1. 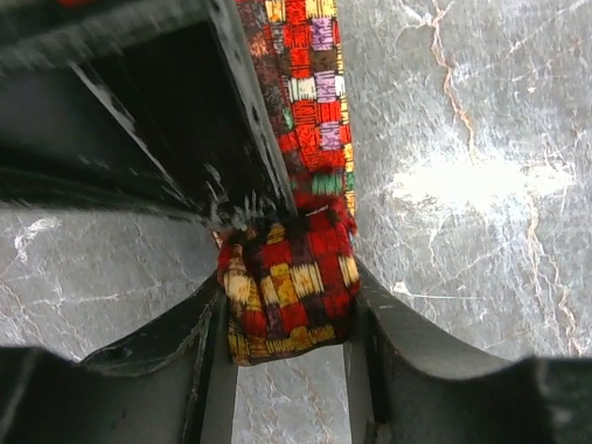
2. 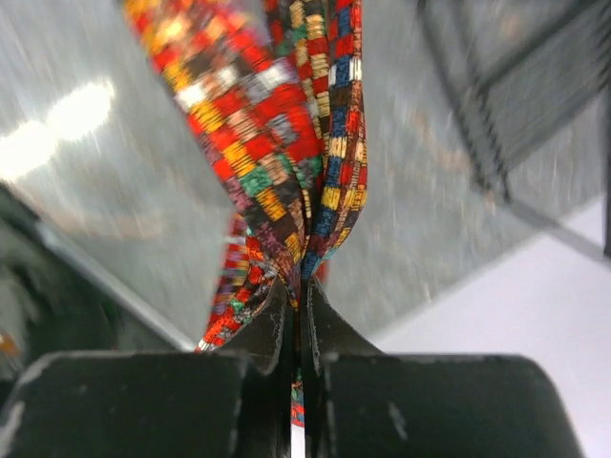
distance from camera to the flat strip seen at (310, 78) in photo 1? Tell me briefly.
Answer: I'd estimate 12.2 cm.
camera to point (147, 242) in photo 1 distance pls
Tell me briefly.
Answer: I'd estimate 15.6 cm.
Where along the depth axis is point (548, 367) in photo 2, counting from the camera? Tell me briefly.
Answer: It's 39.7 cm away.
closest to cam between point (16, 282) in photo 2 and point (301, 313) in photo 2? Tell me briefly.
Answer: Point (301, 313) in photo 2, it seems.
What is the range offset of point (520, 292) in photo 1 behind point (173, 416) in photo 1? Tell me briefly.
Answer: Estimated 9.0 cm.
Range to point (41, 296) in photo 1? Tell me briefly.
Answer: I'd say 16.7 cm.
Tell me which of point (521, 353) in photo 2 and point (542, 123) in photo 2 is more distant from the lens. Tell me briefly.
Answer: It's point (521, 353) in photo 2.
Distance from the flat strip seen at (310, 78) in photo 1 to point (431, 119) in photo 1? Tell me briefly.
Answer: 4.0 cm
